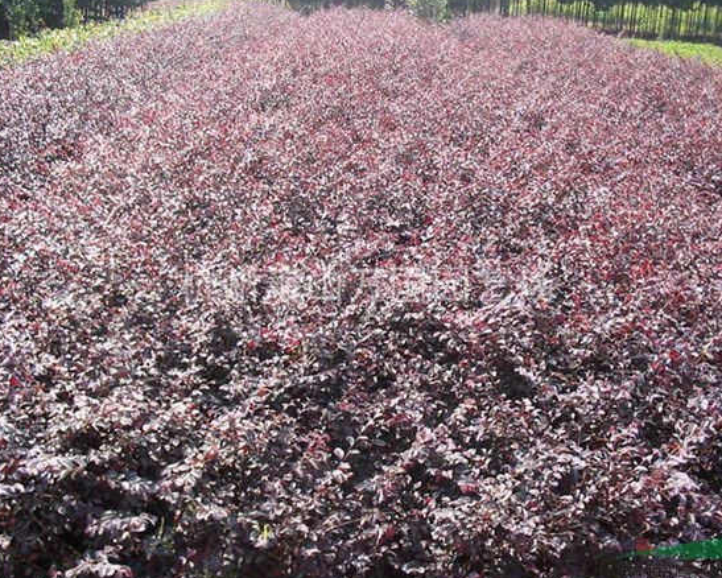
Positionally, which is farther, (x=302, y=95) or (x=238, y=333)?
(x=302, y=95)

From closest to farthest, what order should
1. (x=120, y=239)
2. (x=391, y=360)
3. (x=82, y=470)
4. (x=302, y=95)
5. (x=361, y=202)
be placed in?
1. (x=82, y=470)
2. (x=391, y=360)
3. (x=120, y=239)
4. (x=361, y=202)
5. (x=302, y=95)

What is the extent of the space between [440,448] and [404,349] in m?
0.73

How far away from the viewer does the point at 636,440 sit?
2.85 metres

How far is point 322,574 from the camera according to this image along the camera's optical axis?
246 cm

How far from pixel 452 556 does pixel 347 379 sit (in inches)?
35.9

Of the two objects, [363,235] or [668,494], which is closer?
[668,494]

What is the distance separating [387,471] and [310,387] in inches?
22.7

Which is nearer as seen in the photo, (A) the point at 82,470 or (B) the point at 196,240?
(A) the point at 82,470

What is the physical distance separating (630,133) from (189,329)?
498 cm

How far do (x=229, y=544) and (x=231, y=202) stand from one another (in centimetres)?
272

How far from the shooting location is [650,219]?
4.56 m

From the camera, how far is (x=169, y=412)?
8.79ft

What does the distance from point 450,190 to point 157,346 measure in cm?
258

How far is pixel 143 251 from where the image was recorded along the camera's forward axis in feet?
12.6

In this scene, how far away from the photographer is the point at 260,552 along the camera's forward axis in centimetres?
251

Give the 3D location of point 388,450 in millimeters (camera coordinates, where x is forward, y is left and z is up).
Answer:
(2967, -105, -613)

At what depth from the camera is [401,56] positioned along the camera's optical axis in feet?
35.1

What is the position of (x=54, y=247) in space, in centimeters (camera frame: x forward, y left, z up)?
(387, 151, 20)

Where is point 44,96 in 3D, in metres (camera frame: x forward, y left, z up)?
(7.33, 2.95, 1.79)

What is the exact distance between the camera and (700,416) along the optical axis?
9.58 feet

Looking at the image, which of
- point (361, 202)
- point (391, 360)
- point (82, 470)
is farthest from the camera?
point (361, 202)

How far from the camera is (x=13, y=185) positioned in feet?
17.0
